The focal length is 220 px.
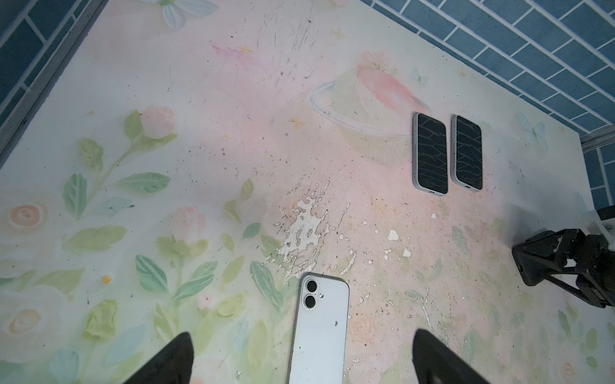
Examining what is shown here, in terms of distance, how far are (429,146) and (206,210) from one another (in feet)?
1.342

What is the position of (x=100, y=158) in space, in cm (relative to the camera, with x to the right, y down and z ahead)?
(-24.4, -3.7, 26.1)

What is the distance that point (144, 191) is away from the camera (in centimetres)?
26.6

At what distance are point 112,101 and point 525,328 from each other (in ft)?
2.431

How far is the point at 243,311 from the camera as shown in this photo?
0.855 ft

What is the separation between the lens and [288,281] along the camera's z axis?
28.9cm

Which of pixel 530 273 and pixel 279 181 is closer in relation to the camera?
pixel 279 181

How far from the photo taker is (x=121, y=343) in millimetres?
215

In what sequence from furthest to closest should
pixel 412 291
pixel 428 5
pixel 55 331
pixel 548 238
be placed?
pixel 428 5 → pixel 548 238 → pixel 412 291 → pixel 55 331

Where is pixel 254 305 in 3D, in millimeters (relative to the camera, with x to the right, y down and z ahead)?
(-65, 132, 267)

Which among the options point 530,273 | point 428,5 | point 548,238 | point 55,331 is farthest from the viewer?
point 428,5

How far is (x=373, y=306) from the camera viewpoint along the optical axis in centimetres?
31.8

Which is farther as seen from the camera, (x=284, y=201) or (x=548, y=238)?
(x=548, y=238)

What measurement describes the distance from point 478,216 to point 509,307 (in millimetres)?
159

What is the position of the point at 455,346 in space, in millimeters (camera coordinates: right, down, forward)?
(234, 229, 344)

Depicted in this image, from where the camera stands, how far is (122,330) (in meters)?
0.218

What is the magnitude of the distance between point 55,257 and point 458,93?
73.9 cm

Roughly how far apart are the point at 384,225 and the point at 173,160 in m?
0.320

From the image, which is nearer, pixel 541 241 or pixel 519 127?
pixel 541 241

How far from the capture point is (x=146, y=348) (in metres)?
0.220

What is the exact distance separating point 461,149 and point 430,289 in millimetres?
278

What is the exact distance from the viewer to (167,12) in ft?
1.150

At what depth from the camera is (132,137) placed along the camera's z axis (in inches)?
11.02
